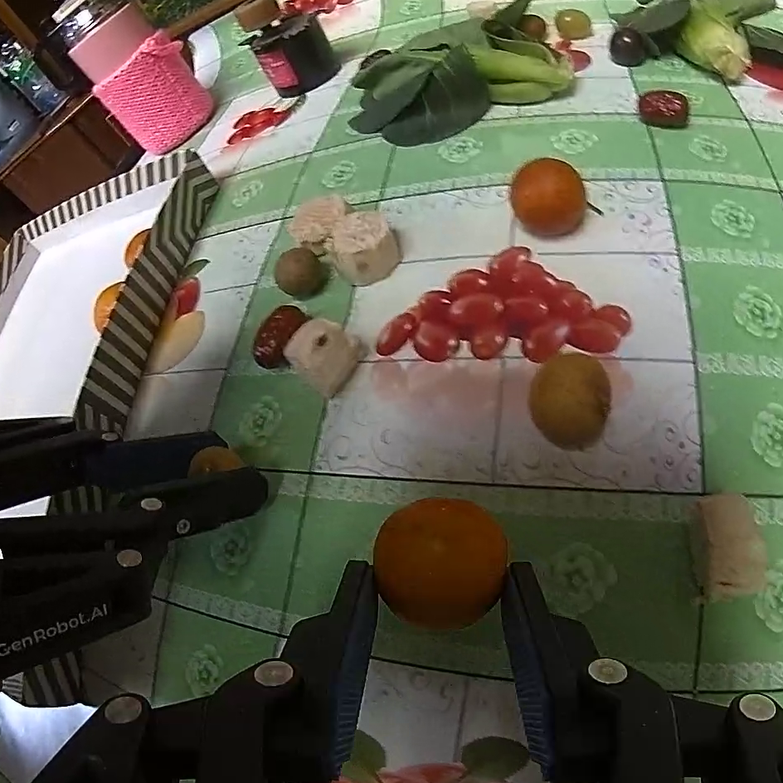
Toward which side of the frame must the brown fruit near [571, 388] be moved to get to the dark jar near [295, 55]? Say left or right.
Left.
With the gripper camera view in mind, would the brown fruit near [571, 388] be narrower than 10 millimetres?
No.
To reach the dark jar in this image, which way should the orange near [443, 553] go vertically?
Up.
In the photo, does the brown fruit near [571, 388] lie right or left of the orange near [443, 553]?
Right.
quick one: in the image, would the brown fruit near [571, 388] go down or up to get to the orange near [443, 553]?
Down.
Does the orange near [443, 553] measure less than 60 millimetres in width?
Yes.
